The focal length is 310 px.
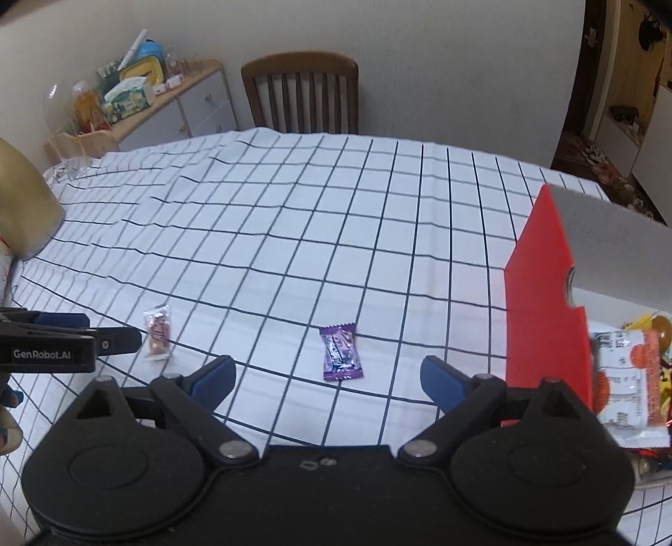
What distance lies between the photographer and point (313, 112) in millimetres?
982

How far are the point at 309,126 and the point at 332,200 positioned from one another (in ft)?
2.798

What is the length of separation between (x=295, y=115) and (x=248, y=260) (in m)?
0.942

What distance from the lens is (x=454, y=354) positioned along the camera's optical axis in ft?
0.757

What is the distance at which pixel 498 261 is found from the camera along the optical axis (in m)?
0.282

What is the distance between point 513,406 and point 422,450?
4.2cm

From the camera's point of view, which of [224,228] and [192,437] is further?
[224,228]

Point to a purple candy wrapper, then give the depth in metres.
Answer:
(341, 353), 0.233 metres

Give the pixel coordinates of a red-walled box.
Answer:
(542, 303)

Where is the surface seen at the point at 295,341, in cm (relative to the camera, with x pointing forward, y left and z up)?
(25.1, 2.8, -4.4)

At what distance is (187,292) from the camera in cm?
29.2

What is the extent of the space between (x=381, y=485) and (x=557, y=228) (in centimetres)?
19.3

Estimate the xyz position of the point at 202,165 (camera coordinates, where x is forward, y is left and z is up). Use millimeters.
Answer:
(426, 195, 185)

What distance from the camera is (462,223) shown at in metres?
0.316

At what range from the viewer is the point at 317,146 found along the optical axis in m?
0.434

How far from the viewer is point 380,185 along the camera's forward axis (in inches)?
14.33

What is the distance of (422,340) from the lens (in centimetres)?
24.1

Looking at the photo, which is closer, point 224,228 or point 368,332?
point 368,332
